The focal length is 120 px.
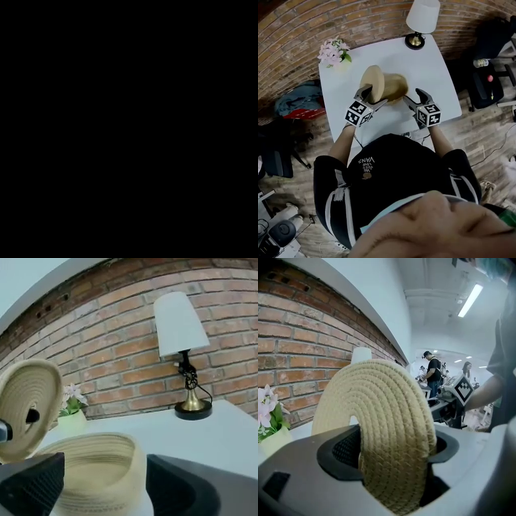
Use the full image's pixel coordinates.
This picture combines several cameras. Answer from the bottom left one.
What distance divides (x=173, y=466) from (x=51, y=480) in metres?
0.082

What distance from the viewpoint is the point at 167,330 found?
354 mm

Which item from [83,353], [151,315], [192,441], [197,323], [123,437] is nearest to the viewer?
[123,437]

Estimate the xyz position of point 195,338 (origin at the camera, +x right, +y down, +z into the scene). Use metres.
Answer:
(0.186, -0.133, 0.323)

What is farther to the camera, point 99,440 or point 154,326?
point 154,326

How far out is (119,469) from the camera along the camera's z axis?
216mm

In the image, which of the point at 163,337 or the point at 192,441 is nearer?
the point at 192,441

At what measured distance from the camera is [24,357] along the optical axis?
0.585 meters

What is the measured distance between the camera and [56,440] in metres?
0.422

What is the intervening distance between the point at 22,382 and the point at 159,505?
0.239m

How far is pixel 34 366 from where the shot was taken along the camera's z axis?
6.59 inches

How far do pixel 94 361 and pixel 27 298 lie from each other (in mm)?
487

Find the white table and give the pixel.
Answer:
(246, 436)

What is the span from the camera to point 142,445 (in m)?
0.315

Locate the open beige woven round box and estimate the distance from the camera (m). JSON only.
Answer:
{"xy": [98, 463], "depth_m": 0.231}

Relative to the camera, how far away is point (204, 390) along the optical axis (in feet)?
1.333

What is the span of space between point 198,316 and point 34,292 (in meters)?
0.736

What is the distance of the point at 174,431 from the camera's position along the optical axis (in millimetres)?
348

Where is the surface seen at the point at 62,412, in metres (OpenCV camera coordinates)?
(-0.275, 0.104, 0.453)
